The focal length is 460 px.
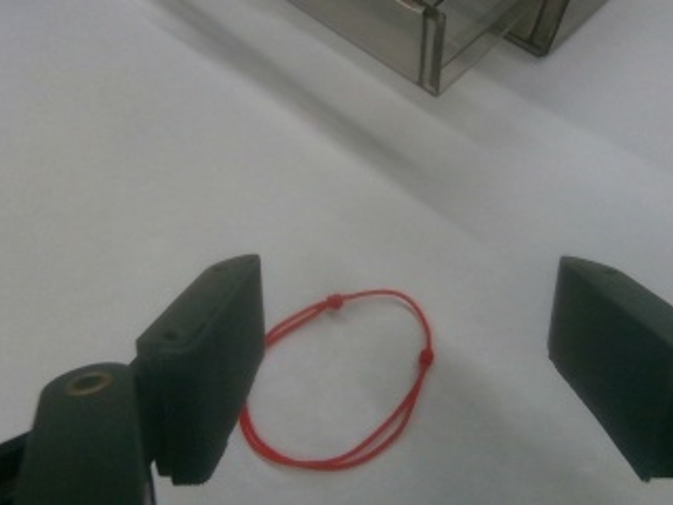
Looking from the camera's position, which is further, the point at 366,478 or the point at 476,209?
the point at 476,209

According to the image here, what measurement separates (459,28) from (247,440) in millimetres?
134

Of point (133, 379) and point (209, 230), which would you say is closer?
point (133, 379)

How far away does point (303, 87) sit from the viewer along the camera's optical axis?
194mm

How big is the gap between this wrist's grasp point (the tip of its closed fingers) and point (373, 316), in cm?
3.7

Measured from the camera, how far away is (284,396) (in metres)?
0.137

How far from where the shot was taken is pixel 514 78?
0.190 meters

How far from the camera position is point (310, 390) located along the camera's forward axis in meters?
0.137

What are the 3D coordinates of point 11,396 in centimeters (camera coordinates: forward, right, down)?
(14.2, -9.7, 4.3)

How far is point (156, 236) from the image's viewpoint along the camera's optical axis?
164mm

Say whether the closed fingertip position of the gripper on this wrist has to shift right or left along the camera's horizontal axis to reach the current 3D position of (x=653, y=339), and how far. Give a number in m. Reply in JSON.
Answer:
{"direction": "right", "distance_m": 0.031}

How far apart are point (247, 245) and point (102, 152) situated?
0.240 ft

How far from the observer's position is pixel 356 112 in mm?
186

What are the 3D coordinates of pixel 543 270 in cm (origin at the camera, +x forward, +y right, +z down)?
(15.0, 7.0, 0.6)

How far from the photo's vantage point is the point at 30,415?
139mm

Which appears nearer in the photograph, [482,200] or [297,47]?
[482,200]

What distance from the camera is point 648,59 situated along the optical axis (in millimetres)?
192

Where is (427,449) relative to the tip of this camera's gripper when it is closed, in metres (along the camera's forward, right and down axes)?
(0.016, 0.010, 0.047)

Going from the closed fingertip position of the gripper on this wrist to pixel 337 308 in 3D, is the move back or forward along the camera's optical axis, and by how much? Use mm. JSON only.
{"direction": "forward", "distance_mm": 34}

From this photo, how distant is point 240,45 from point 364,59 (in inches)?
2.21

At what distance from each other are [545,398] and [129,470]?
119 mm

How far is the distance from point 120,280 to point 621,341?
14.6cm

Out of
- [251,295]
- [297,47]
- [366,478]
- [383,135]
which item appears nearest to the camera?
[251,295]

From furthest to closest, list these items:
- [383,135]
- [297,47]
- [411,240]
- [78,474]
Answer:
[297,47]
[383,135]
[411,240]
[78,474]

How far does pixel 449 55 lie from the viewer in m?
0.133

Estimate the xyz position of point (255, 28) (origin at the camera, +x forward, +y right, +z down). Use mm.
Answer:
(212, -37, -103)

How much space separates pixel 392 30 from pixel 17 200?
14.6 cm
